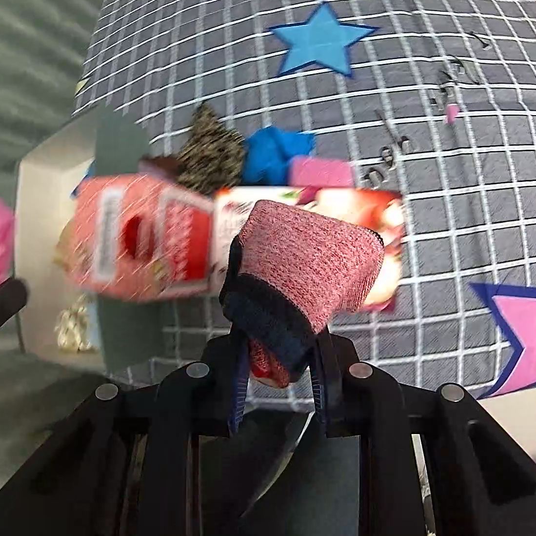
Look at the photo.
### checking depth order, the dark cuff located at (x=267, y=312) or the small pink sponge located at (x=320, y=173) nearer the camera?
the dark cuff

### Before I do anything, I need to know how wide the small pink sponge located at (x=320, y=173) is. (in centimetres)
2.3 centimetres

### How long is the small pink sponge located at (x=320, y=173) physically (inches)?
2.0 inches

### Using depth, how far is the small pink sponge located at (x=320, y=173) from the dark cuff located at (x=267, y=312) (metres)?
0.155 metres

